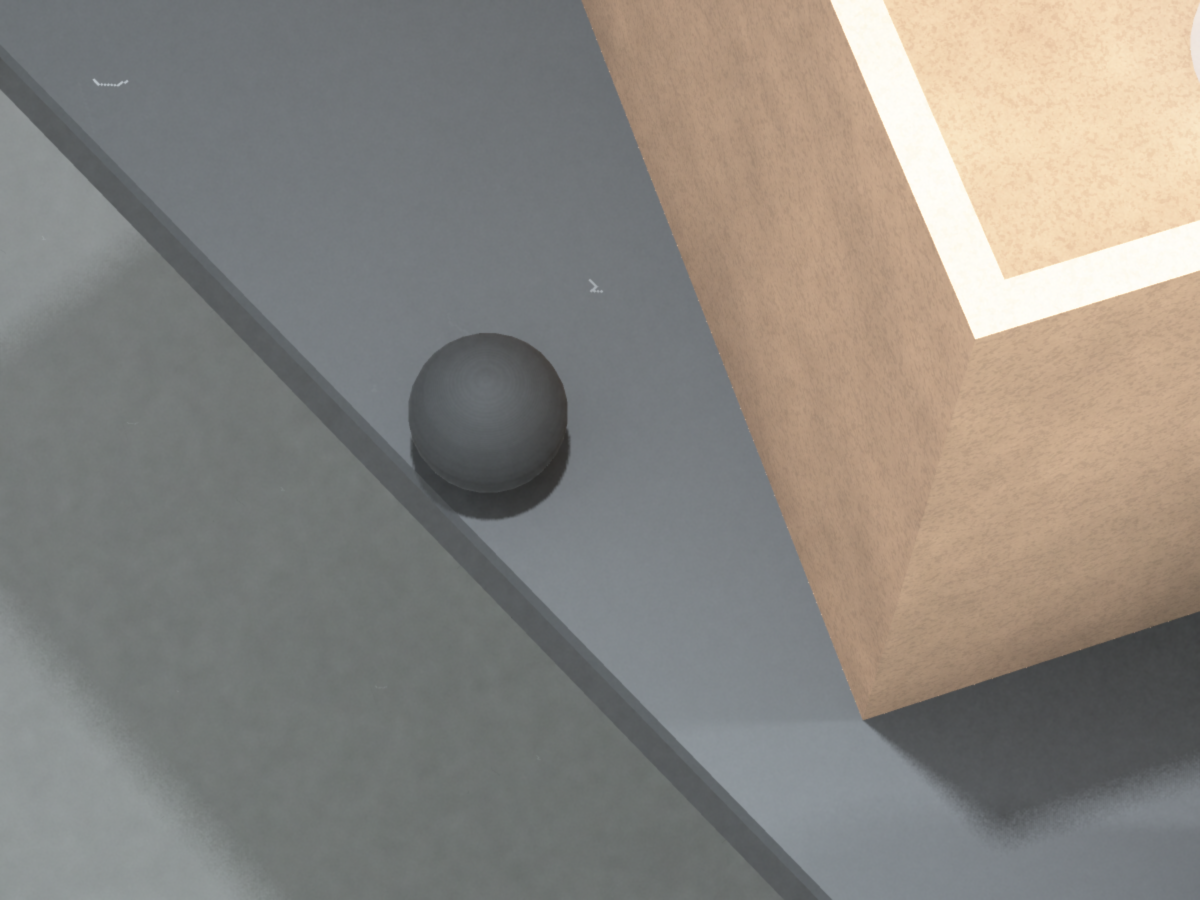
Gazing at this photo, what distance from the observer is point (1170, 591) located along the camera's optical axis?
0.751m

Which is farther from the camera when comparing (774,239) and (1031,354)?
(774,239)

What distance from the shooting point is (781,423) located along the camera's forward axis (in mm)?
751

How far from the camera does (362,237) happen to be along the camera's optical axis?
2.668 feet

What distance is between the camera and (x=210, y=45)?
83.5 centimetres

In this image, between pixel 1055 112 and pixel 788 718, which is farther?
pixel 1055 112

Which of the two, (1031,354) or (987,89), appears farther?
(987,89)

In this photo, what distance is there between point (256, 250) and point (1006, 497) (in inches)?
9.77

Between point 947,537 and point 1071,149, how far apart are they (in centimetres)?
20.0

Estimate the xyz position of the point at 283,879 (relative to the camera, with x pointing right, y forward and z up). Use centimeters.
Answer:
(-15.0, 146.9, -20.4)

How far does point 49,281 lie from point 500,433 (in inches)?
34.66

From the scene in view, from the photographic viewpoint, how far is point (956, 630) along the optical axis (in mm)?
721

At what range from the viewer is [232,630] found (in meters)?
1.518

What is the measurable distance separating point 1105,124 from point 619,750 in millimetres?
720

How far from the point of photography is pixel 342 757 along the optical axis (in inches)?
58.78

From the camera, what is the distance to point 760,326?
0.741 metres

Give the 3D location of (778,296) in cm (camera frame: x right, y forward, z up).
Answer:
(4.1, 71.2, 3.5)
